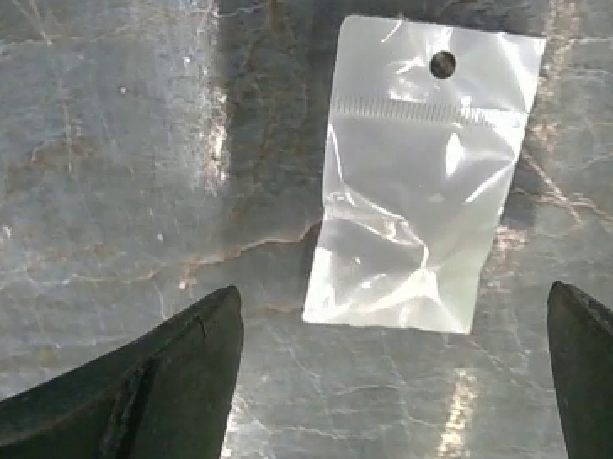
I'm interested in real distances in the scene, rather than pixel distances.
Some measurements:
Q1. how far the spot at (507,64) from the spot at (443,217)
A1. That's roughly 40 mm.

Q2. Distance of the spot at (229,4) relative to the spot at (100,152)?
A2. Roughly 47 mm in a straight line.

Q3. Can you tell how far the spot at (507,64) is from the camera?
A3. Its depth is about 137 mm.

